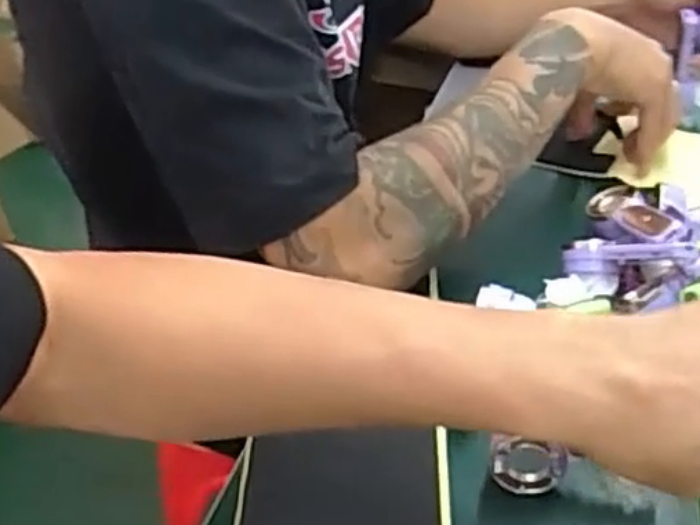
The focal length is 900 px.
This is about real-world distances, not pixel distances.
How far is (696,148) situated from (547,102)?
0.235 metres

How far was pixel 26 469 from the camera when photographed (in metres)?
1.352

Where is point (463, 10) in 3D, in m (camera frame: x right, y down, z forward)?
(0.111, -0.247, 0.870)

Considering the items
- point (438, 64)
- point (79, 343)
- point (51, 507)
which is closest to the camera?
point (79, 343)

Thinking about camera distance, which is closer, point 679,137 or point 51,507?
point 679,137

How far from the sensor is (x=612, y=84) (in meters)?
0.627

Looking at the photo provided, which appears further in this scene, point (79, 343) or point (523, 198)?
point (523, 198)

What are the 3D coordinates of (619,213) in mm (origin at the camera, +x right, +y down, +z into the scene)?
(183, -33, 594)

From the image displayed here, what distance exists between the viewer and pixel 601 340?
377mm

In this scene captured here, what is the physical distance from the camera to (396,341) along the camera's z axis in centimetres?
38.9

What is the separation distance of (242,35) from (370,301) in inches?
7.94

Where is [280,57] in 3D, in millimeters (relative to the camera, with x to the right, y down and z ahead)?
(-39, -119, 531)

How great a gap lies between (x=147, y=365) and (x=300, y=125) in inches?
7.25

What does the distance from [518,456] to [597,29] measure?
1.082 feet

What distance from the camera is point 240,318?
0.398 m

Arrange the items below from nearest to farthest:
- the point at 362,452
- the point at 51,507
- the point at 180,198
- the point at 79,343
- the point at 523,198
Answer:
the point at 79,343 → the point at 362,452 → the point at 180,198 → the point at 523,198 → the point at 51,507

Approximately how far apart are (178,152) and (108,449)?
2.957 feet

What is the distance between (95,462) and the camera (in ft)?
4.468

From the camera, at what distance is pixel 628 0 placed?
0.747 meters

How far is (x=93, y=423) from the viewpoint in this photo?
41.7 centimetres

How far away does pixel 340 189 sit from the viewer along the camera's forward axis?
1.723 ft

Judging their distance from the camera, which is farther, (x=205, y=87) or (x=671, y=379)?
(x=205, y=87)

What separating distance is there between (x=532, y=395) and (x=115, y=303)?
0.178m
